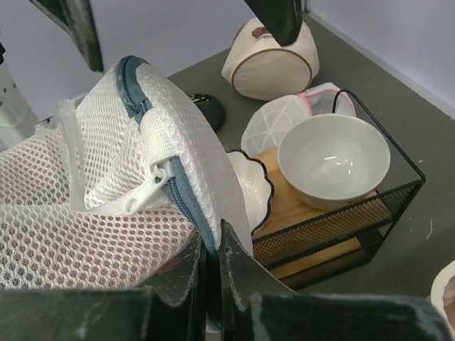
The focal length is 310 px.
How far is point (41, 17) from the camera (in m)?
0.683
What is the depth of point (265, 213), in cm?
33.7
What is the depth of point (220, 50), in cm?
92.1
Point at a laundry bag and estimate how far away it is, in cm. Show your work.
Position in the image: (263, 70)
Opposite edges: (228, 56), (319, 65)
Size in the image = sqrt((319 - 228)**2 + (65 - 56)**2) = 91 px
Real size ~ 18.9 cm
Distance = focal length * real size / size in the image = 310 * 18.9 / 91 = 64.4 cm
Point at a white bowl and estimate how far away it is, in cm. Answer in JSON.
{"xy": [333, 156], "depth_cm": 37.0}
